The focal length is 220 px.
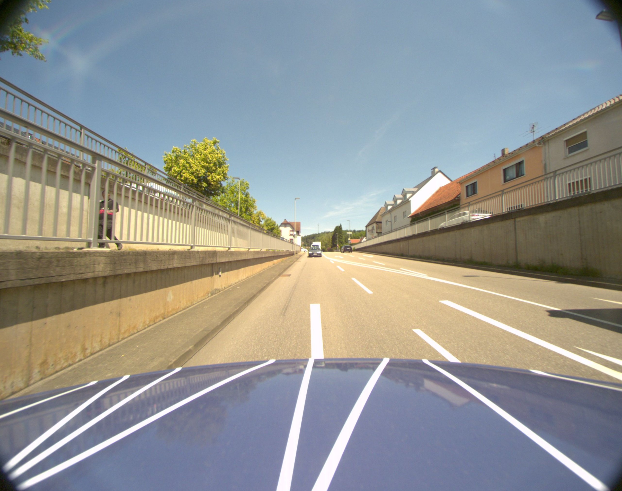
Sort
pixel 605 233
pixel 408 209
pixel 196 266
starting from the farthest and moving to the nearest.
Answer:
pixel 408 209
pixel 605 233
pixel 196 266

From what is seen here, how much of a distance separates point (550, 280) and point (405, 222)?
105ft

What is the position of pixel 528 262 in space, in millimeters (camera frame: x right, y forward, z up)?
(9847, 9954, -796)

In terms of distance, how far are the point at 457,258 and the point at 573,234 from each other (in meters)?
6.82

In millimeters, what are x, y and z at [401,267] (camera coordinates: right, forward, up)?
(6084, 14849, -1477)

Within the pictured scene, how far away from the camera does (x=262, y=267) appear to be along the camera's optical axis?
40.8 feet

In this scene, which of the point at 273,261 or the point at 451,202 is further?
the point at 451,202

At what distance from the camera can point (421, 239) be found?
20.0 m

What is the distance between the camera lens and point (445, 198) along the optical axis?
94.5 ft

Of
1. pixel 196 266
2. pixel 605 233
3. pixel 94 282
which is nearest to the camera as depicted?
pixel 94 282

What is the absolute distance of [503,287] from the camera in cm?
774

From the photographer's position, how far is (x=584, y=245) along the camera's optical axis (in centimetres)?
793

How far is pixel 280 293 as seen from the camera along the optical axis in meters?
7.73

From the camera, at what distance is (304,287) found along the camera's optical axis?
8784 millimetres

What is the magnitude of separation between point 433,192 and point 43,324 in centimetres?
4246

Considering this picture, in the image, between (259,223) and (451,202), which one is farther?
(259,223)

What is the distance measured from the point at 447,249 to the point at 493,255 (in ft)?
13.6

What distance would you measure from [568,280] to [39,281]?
13.3 m

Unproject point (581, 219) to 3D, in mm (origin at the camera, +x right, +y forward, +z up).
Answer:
(9822, 8025, 932)

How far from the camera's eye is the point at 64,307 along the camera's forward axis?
2.55 metres

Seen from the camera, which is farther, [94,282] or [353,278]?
[353,278]

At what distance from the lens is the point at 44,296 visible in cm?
227

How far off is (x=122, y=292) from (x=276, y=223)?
53152 millimetres
